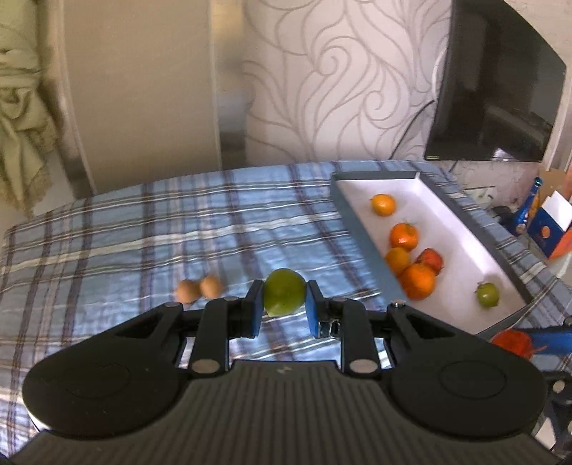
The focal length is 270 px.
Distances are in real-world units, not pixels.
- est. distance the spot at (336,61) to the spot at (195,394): 596 mm
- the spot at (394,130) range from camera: 628 mm
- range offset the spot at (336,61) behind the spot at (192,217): 127 mm
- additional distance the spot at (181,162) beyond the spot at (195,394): 437 mm
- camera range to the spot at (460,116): 545 mm
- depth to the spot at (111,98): 366 mm
